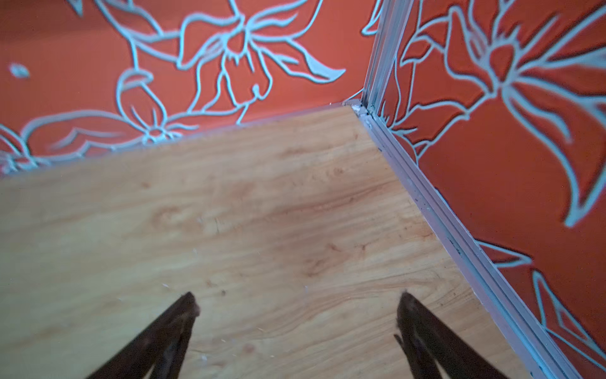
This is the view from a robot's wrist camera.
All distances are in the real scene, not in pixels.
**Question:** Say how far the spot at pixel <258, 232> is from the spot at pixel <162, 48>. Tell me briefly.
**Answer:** Just about 303 millimetres.

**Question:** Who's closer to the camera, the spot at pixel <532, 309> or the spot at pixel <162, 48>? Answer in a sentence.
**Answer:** It's the spot at pixel <532, 309>.

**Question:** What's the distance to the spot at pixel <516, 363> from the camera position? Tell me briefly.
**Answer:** Approximately 207 millimetres.

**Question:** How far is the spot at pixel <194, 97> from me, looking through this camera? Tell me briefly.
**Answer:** Close to 394 millimetres.

